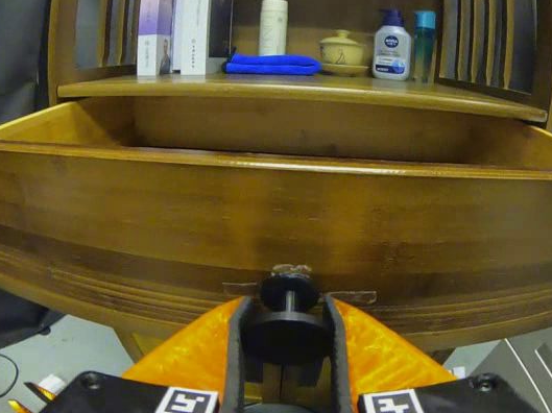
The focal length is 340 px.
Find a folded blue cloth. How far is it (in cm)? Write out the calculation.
Position in the image: (272, 63)
Opposite edges: (225, 64), (320, 66)
Span in pixels = √((320 − 225)² + (66 − 64)²) = 95 px
True span ≈ 13.4 cm
Distance = focal length × true span / span in pixels = 340 × 13.4 / 95 = 48.0 cm
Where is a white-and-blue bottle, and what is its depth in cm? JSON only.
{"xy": [391, 48], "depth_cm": 51.0}
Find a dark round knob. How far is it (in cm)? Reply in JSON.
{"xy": [289, 321], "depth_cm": 10.8}
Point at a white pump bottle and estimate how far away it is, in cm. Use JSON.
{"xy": [272, 16], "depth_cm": 49.0}
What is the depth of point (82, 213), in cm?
13.6
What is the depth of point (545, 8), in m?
0.27
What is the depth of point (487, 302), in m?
0.15
